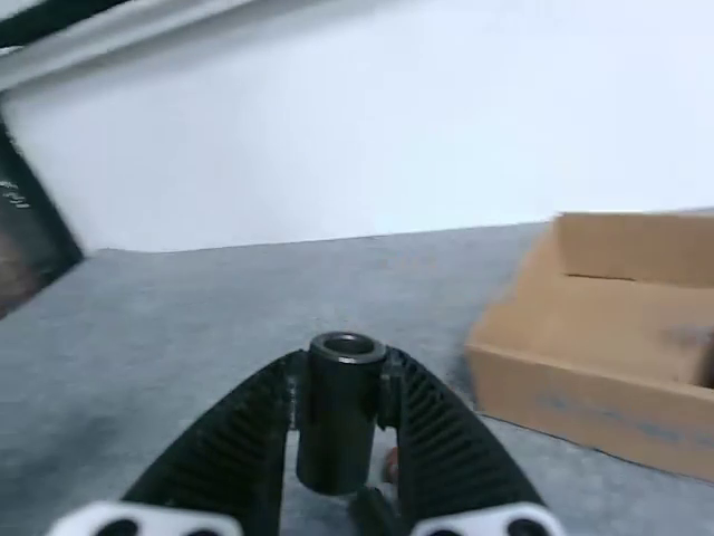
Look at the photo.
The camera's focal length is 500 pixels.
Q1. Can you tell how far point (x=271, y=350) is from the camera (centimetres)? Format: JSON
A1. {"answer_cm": 39.5}

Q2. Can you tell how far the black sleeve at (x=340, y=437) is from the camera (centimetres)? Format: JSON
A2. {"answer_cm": 12.1}

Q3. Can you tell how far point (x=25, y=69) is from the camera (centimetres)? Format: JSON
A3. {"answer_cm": 55.9}

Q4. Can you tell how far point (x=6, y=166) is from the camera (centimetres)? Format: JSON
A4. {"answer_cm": 66.6}

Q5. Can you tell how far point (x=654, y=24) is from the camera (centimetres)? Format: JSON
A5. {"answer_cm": 35.9}

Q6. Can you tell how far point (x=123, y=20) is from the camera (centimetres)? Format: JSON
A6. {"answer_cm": 48.7}

